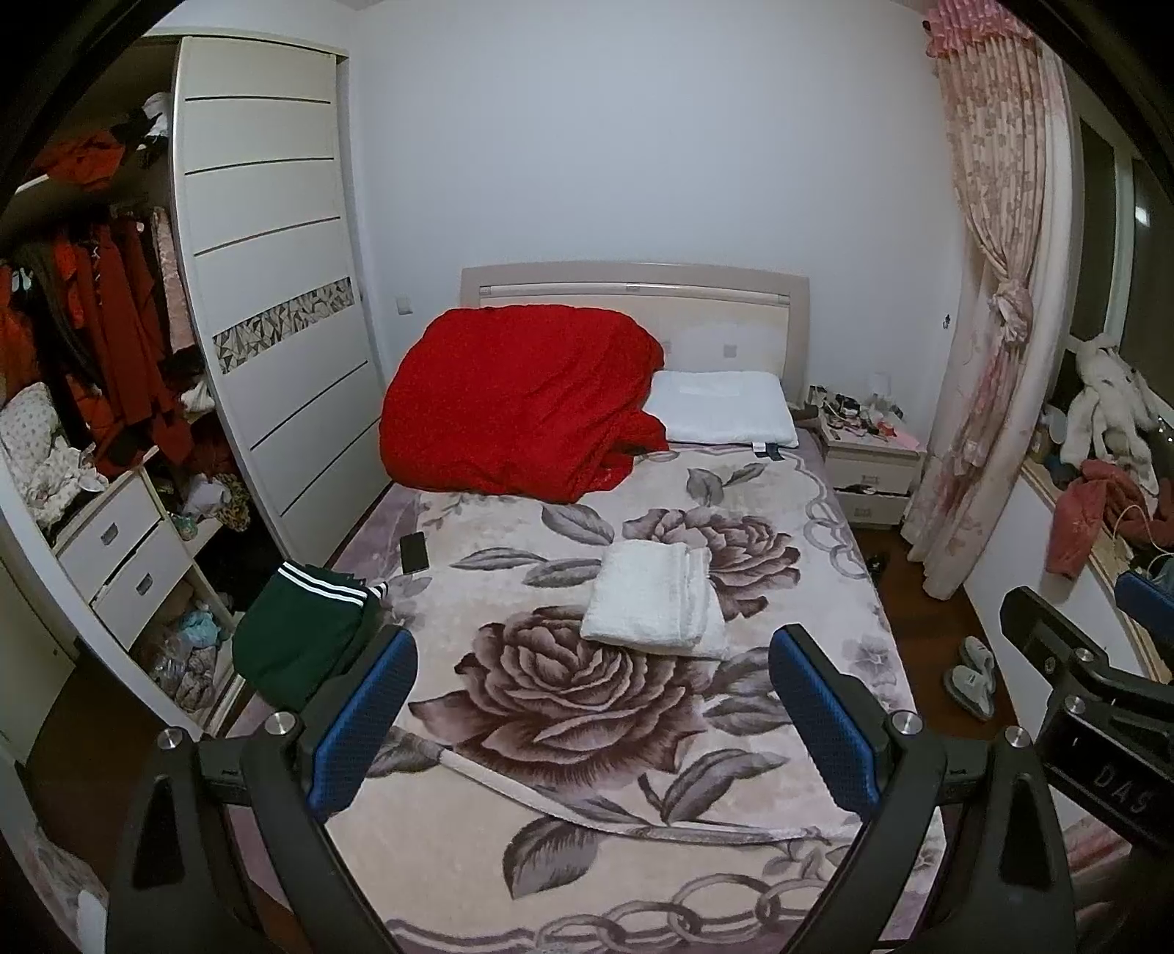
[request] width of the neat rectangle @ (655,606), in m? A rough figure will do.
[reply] around 0.24 metres
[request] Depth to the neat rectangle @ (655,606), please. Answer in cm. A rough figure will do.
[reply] around 78 centimetres
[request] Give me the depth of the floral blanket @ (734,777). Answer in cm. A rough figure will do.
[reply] around 54 centimetres
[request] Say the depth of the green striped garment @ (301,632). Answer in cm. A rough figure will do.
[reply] around 67 centimetres
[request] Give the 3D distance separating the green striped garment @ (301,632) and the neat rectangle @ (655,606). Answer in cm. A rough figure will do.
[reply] around 68 centimetres
